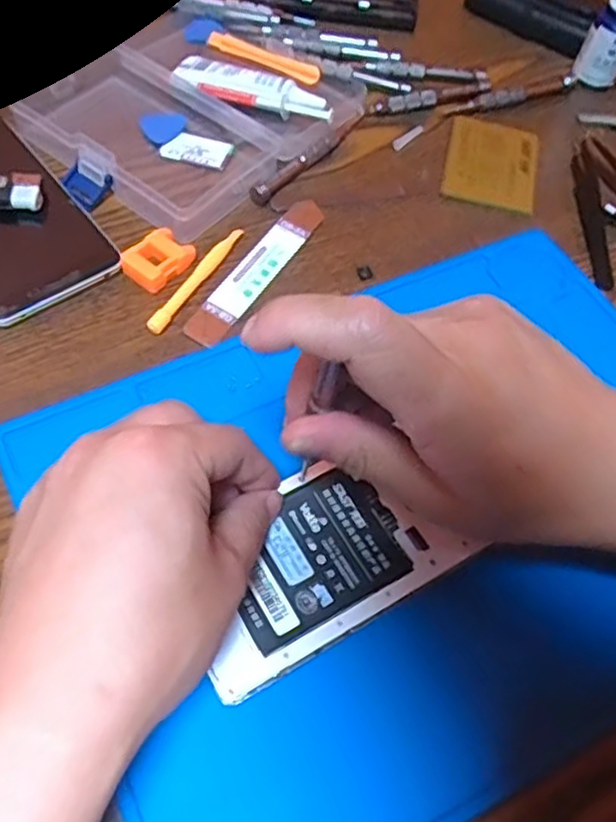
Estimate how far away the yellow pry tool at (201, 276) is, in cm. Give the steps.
Opposite edges: (240, 229), (150, 332)
Real size parallel to the image plane: about 7.3 cm
Apparent size = sqrt((240 - 150)^2 + (332 - 229)^2) = 137 px
Focal length: about 680 px
Depth = focal length * real size / apparent size = 680 * 7.3 / 137 = 36.2 cm
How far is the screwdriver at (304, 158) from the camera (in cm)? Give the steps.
Opposite edges: (249, 196), (366, 112)
Real size parallel to the image plane: about 8.8 cm
Apparent size = sqrt((366 - 249)^2 + (196 - 112)^2) = 144 px
Depth = focal length * real size / apparent size = 680 * 8.8 / 144 = 41.6 cm
